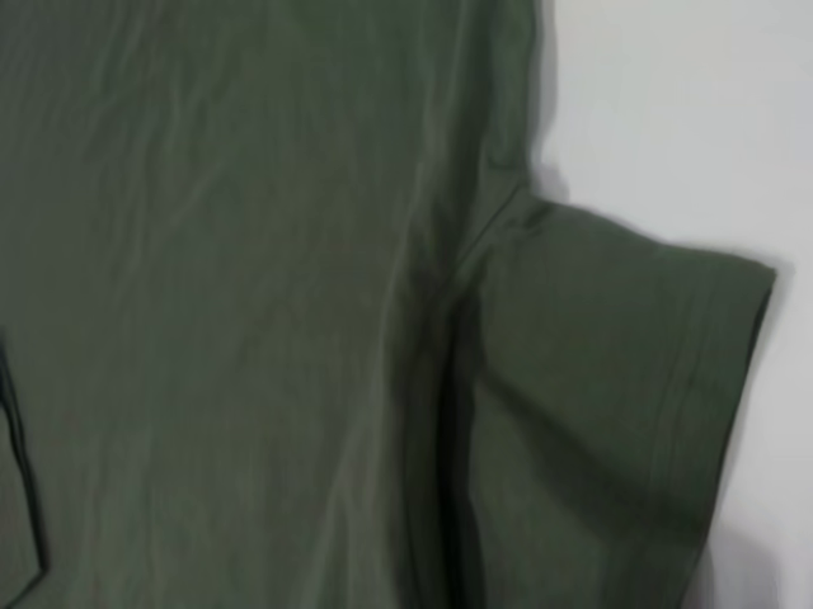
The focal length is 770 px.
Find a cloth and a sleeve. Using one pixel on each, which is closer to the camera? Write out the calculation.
Cloth: pixel (332, 371), depth ≈ 30.7 cm
Sleeve: pixel (605, 339), depth ≈ 24.1 cm
Compare the depths: 24.1 < 30.7
Closer: sleeve
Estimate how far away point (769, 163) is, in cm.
23.0
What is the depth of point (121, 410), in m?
0.39
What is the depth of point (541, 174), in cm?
27.5
